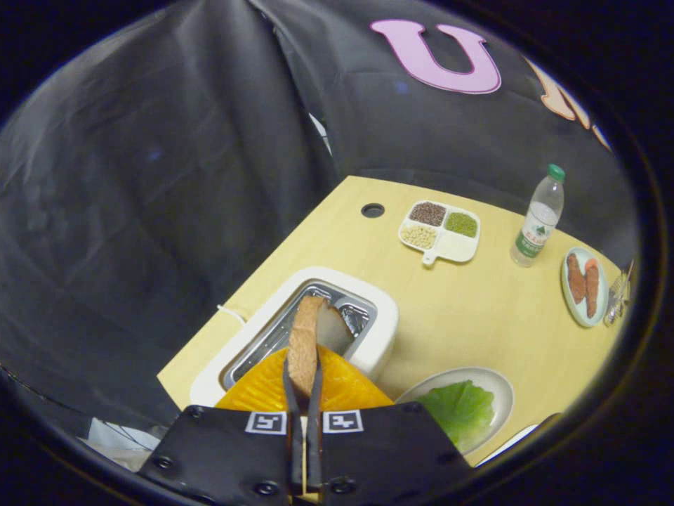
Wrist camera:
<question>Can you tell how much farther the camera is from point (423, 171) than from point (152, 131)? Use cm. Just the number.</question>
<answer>24.1</answer>
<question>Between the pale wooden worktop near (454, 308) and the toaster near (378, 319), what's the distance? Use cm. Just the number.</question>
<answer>20.0</answer>
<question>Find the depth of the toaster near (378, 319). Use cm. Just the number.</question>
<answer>14.8</answer>
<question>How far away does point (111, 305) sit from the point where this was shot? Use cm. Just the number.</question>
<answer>33.0</answer>
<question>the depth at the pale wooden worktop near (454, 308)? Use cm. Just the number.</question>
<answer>28.7</answer>
